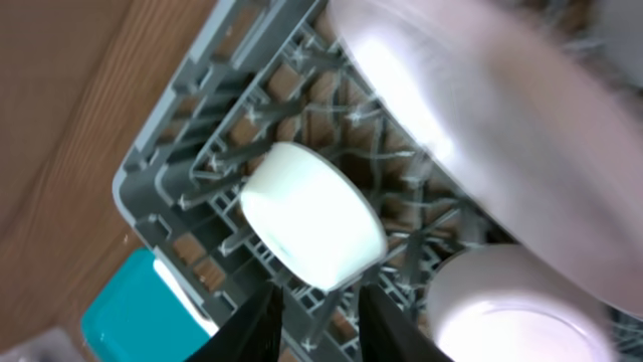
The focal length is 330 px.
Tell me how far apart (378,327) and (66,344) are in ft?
2.59

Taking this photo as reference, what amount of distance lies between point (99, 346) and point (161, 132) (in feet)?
1.68

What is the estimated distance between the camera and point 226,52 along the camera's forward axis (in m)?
0.25

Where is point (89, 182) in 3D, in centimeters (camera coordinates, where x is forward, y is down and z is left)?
(46.0, 0.4, 32.6)

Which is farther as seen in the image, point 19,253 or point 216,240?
point 19,253

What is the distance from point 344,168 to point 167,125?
0.513 ft

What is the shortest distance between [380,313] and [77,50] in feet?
1.61

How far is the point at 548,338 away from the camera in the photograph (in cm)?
19.1

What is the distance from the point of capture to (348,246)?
228 mm

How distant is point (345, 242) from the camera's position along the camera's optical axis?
228 millimetres

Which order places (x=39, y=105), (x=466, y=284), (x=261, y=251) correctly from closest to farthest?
1. (x=466, y=284)
2. (x=261, y=251)
3. (x=39, y=105)

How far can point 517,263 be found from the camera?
21.1cm

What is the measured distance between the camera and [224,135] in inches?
13.60

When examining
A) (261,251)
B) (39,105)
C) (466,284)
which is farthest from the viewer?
(39,105)

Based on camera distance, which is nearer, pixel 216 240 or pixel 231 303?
pixel 231 303

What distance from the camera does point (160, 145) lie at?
281 mm

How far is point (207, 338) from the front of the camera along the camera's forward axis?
1.483ft

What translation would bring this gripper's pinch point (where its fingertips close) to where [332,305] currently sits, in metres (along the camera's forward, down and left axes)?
(0.217, 0.086, -0.013)

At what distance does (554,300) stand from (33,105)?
626mm

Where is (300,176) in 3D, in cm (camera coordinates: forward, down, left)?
(22.5, -0.2, 1.2)

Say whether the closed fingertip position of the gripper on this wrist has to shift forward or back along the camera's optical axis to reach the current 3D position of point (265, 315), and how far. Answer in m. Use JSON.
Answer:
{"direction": "back", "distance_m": 0.026}

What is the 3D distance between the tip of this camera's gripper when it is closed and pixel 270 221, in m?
0.15

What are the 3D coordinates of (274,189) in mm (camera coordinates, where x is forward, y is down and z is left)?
(235, 7, 32)

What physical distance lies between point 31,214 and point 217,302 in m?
0.46

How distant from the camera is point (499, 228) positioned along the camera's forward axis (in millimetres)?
249

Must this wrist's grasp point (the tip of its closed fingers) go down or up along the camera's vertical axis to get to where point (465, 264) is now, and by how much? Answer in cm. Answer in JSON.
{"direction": "down", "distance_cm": 2.6}

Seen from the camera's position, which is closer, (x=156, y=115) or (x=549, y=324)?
(x=549, y=324)
